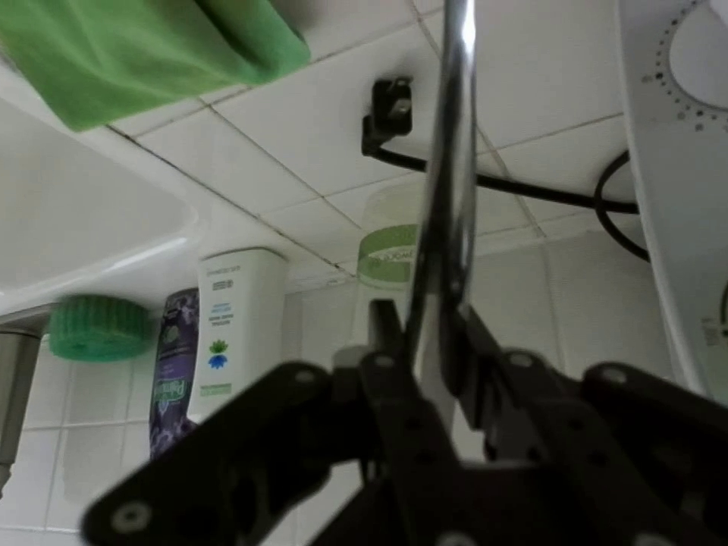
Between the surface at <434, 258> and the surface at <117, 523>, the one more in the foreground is the surface at <117, 523>.
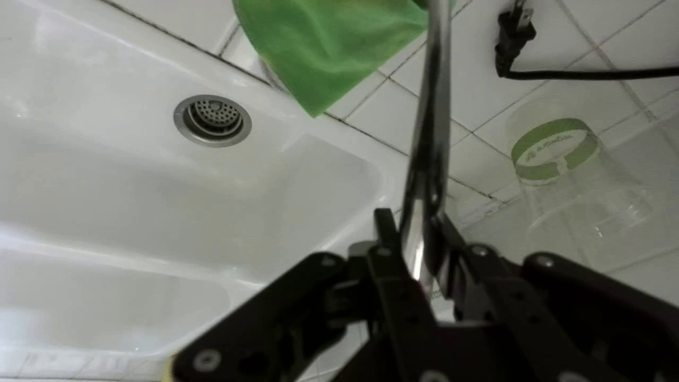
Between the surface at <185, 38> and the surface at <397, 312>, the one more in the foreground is the surface at <397, 312>.
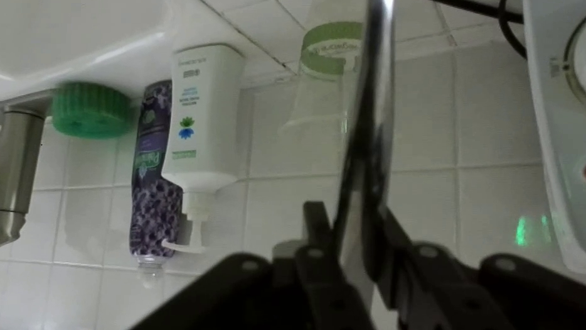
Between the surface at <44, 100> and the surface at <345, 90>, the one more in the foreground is the surface at <345, 90>.
